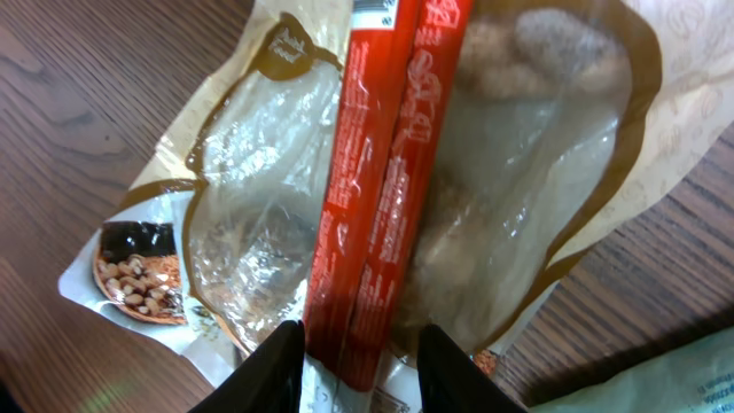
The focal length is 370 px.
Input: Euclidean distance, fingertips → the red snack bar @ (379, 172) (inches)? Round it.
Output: 2
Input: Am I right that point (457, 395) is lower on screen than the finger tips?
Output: yes
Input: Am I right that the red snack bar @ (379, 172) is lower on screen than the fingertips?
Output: no
